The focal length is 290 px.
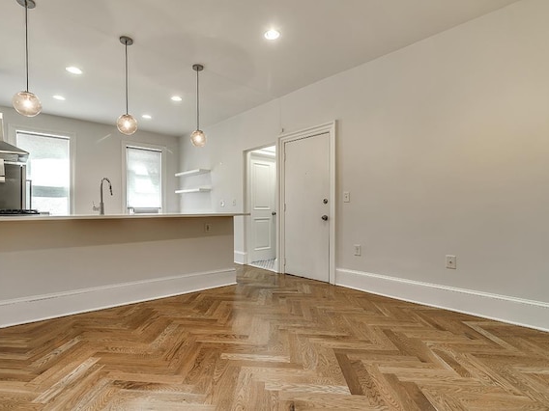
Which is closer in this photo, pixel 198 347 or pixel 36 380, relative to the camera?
pixel 36 380

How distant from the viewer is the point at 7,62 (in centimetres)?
331

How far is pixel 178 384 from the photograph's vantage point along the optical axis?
163 centimetres

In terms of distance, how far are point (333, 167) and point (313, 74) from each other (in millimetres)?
1223

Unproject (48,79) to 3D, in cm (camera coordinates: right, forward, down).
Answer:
(-295, 374, -165)

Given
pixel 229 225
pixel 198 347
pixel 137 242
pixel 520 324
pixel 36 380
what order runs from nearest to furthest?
pixel 36 380, pixel 198 347, pixel 520 324, pixel 137 242, pixel 229 225

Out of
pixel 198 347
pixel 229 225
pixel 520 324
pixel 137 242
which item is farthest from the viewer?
pixel 229 225

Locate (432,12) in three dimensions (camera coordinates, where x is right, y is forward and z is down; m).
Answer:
(1.39, 2.61, -1.70)

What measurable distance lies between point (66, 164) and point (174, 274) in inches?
146

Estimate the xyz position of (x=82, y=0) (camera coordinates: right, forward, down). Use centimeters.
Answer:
(-157, 235, -168)

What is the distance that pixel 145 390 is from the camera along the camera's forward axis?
5.15ft

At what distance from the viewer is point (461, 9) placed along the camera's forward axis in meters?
2.58

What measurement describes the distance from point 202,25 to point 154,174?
175 inches

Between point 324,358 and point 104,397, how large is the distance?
128 centimetres

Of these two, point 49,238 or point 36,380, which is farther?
point 49,238

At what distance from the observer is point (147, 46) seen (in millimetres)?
3058

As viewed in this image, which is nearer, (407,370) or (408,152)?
(407,370)

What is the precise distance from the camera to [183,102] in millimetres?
4704

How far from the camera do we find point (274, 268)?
477cm

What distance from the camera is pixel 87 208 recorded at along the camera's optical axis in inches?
219

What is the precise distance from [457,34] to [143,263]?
390 centimetres

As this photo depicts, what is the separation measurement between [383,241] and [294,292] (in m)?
1.18

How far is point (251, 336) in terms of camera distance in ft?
7.38
